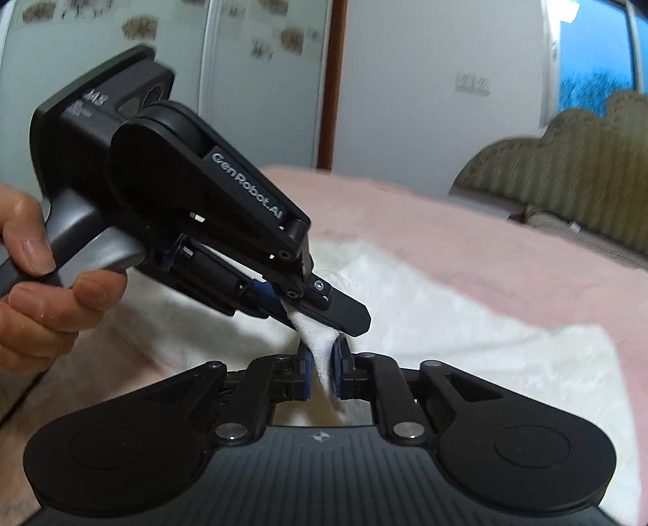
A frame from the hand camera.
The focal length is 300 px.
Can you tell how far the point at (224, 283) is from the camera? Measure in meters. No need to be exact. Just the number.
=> 0.15
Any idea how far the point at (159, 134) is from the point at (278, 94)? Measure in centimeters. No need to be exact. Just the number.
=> 145
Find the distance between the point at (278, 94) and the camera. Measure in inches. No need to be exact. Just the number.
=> 50
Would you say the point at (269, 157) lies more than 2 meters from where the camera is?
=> nope
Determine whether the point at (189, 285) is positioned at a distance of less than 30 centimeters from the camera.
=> yep
